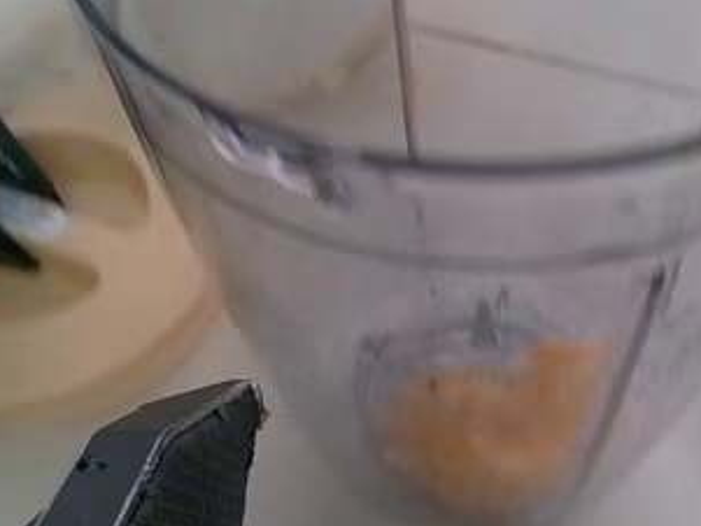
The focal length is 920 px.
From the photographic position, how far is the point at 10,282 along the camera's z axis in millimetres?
314

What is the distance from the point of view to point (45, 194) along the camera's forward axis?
1.071ft

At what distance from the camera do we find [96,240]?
1.040 feet

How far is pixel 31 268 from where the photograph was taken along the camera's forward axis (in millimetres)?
314

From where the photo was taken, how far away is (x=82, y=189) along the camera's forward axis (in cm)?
33.5

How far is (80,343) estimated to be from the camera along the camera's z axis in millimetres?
292
